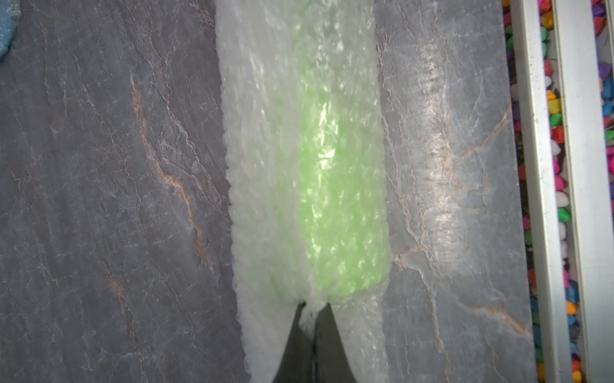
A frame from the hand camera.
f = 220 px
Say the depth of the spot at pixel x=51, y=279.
Depth: 22.4 centimetres.
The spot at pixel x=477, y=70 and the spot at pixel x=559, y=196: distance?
Looks like 9.7 centimetres.
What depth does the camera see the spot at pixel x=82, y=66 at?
Close to 20.8 centimetres.
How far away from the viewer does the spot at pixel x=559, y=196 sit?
I'd say 14.4 centimetres.
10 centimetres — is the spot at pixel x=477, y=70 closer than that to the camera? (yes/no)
No.
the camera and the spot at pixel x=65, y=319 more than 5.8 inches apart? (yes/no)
Yes.
